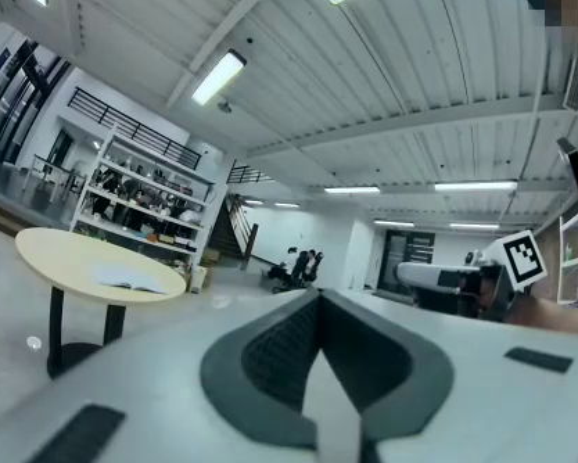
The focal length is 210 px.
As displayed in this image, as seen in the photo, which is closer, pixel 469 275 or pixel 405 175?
pixel 469 275

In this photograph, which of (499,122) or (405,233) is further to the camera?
(405,233)

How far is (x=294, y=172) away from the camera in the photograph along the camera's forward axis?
5.063 meters

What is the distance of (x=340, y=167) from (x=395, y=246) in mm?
3918

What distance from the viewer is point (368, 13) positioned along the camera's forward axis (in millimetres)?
980

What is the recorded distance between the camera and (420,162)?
2.875 m

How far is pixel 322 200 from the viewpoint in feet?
21.023

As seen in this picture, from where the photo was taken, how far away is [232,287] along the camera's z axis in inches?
179.18

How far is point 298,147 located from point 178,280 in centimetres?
270.9

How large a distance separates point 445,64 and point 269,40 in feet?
5.584

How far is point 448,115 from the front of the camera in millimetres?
1584

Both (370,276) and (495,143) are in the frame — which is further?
(370,276)

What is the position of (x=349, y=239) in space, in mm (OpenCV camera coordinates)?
(1673, 243, 5669)

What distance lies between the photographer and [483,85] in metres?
1.126

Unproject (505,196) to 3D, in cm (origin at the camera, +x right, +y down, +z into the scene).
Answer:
(429.8, -50.0, 284.1)

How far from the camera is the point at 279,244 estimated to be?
23.659ft

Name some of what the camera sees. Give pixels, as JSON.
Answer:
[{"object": "round table", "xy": [54, 250]}, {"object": "book", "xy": [132, 280]}]

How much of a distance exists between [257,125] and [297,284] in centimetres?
352.9
